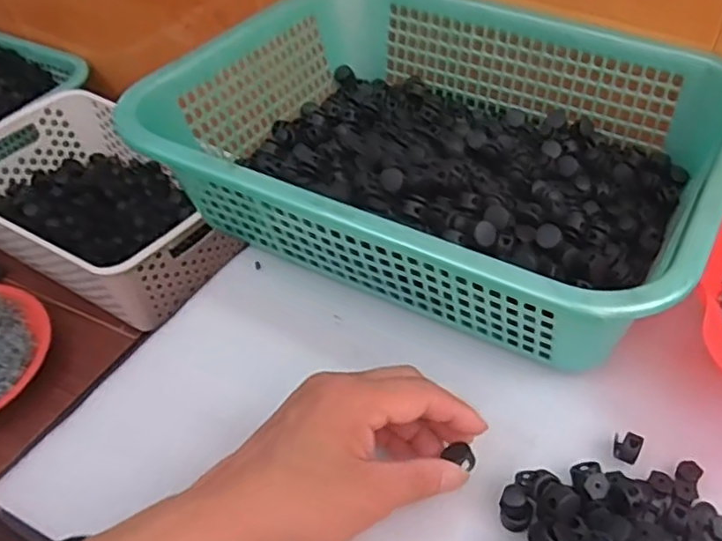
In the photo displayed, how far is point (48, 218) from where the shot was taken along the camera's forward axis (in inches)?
30.78

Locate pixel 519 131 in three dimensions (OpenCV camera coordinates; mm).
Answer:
(139, -119, 549)

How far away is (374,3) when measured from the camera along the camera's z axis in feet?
1.94

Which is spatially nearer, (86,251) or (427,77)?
(427,77)

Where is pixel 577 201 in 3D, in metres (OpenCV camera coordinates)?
(0.157, -0.050, 0.448)

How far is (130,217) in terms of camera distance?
786 mm

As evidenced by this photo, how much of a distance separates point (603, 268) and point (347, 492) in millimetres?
209

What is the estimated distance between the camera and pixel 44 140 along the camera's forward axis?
0.89 m

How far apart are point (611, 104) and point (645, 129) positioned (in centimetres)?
3.6

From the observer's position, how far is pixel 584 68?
52.1cm

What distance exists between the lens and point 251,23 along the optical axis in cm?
54.4

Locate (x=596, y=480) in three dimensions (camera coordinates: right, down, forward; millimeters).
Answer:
(125, 111, 319)

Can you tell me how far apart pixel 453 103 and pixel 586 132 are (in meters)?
0.13

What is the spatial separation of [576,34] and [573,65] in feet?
0.08

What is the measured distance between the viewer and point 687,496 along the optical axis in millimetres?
320

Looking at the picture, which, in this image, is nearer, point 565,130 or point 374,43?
point 565,130

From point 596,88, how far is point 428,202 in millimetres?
205

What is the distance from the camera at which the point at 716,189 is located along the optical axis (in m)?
0.35

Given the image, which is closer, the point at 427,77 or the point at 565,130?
the point at 565,130

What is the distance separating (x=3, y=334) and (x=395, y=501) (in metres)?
0.56

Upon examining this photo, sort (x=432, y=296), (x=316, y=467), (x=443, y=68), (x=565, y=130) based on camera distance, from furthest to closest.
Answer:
(x=443, y=68) > (x=565, y=130) > (x=432, y=296) > (x=316, y=467)

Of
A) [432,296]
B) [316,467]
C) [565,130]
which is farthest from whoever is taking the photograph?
[565,130]

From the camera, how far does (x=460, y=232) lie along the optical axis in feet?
1.32
